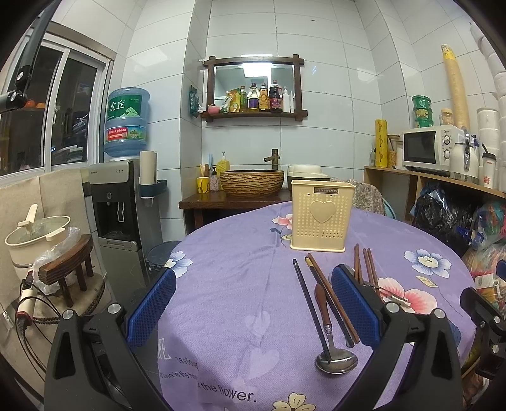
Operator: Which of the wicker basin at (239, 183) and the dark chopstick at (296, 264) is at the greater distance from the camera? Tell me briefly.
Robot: The wicker basin is the farther one.
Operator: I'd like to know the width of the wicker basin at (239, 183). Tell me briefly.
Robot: I'd estimate 143 mm.
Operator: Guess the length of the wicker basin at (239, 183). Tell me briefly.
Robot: I make the wicker basin at (239, 183) about 342 mm.
